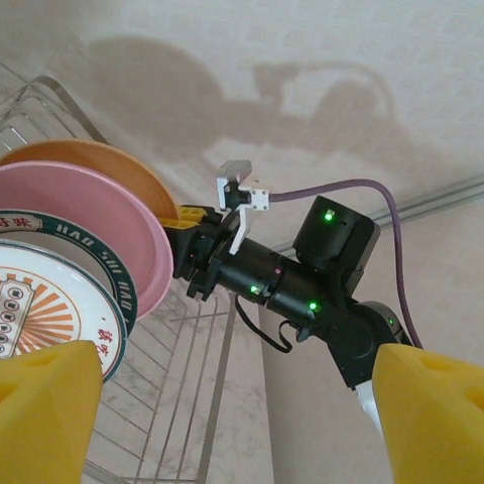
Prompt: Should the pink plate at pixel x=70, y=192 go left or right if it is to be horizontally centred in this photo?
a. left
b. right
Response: b

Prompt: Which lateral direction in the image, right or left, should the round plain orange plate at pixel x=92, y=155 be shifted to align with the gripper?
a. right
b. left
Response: a

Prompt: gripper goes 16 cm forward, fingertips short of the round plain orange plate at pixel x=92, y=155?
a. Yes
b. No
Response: a

